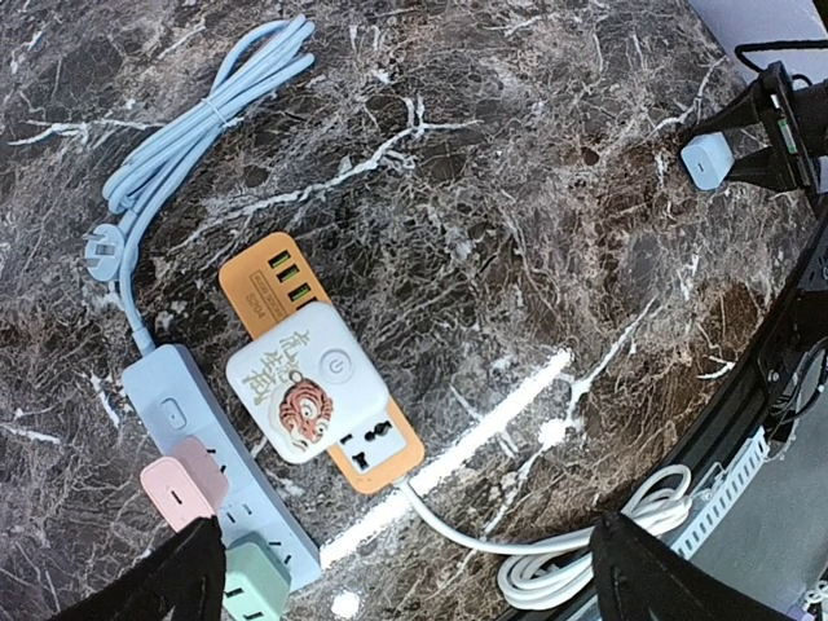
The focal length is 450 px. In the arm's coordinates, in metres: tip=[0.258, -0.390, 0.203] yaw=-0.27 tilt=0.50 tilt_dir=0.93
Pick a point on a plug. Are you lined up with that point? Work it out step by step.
Plug: pixel (256, 582)
Where the gripper would land: (353, 411)
Gap right in the picture ≈ -0.060 m
Gap up in the picture ≈ -0.082 m
Picture right, in the arm's axes = (cos(yaw), sin(yaw)) = (cos(-0.27), sin(-0.27)) = (0.964, -0.267)
Picture up, in the arm's axes = (-sin(yaw), cos(yaw)) = (0.267, 0.964)
Move = gap right · picture right + gap up · picture up = -0.060 · (0.964, -0.267) + (-0.082) · (0.267, 0.964) = (-0.080, -0.063) m
Goal = tip + move = (0.258, -0.390) + (-0.080, -0.063) = (0.178, -0.453) m
Distance to move = √((-0.080)² + (-0.063)²) = 0.102 m
Lined up (within 0.02 m)? 0.102 ≥ 0.02, so no
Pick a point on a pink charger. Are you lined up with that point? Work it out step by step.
Pink charger: pixel (185, 484)
Where the gripper would land: (353, 411)
Gap right in the picture ≈ -0.092 m
Gap up in the picture ≈ -0.025 m
Picture right, in the arm's axes = (cos(yaw), sin(yaw)) = (cos(-0.27), sin(-0.27)) = (0.964, -0.267)
Picture up, in the arm's axes = (-sin(yaw), cos(yaw)) = (0.267, 0.964)
Move = gap right · picture right + gap up · picture up = -0.092 · (0.964, -0.267) + (-0.025) · (0.267, 0.964) = (-0.095, 0.000) m
Goal = tip + move = (0.258, -0.390) + (-0.095, 0.000) = (0.163, -0.390) m
Distance to move = √((-0.095)² + 0.000²) = 0.095 m
Lined up (within 0.02 m)? 0.095 ≥ 0.02, so no
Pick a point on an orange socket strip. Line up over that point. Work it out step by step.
Orange socket strip: pixel (268, 281)
Where the gripper would land: (353, 411)
Gap right in the picture ≈ -0.049 m
Gap up in the picture ≈ 0.079 m
Picture right, in the arm's axes = (cos(yaw), sin(yaw)) = (cos(-0.27), sin(-0.27)) = (0.964, -0.267)
Picture up, in the arm's axes = (-sin(yaw), cos(yaw)) = (0.267, 0.964)
Move = gap right · picture right + gap up · picture up = -0.049 · (0.964, -0.267) + 0.079 · (0.267, 0.964) = (-0.026, 0.089) m
Goal = tip + move = (0.258, -0.390) + (-0.026, 0.089) = (0.232, -0.301) m
Distance to move = √((-0.026)² + 0.089²) = 0.093 m
Lined up to begin with (within 0.02 m)? 0.093 ≥ 0.02, so no
